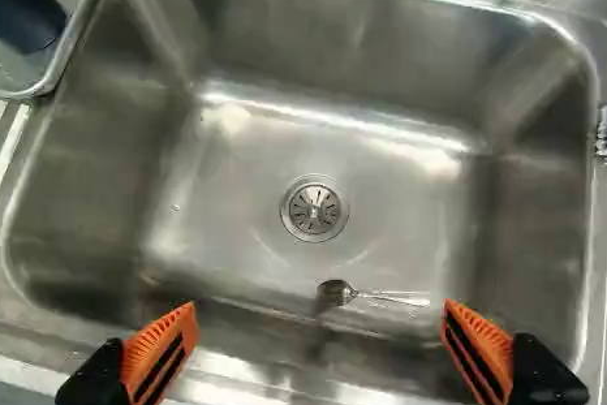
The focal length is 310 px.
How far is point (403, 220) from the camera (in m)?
0.492
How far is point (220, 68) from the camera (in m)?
0.490
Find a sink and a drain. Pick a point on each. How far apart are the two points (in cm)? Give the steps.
Sink: at (396, 133), depth ≈ 51.0 cm
Drain: at (315, 209), depth ≈ 50.0 cm
Offset in the image plane ≈ 18.3 cm
Depth offset = 51.0 - 50.0 = 1.0 cm
Total distance = √(offset in the image plane² + depth offset²) = √(18.3² + 1.0²) = 18.3 cm
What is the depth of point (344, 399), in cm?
26.0
